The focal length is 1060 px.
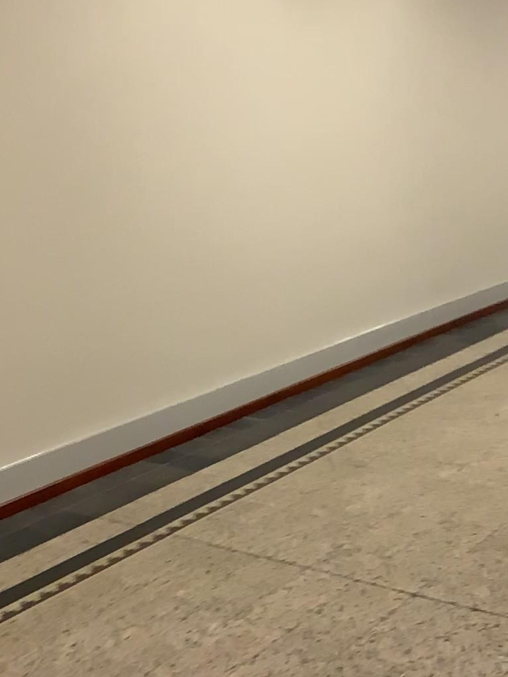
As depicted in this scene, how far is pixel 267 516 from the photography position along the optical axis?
413 centimetres

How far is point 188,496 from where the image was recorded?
14.4ft

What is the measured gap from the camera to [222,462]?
4810mm

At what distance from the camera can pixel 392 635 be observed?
3.14 m

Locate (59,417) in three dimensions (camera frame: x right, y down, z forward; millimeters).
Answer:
(-845, 340, 4624)

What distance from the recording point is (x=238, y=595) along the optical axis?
3476mm

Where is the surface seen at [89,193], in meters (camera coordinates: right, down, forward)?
(-0.73, -0.64, 4.69)

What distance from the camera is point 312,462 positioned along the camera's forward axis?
475 centimetres

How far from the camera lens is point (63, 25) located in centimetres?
451

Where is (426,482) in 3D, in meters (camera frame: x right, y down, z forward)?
(0.70, 0.58, 4.39)

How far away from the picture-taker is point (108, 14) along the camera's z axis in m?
4.72

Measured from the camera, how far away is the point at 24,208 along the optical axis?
173 inches
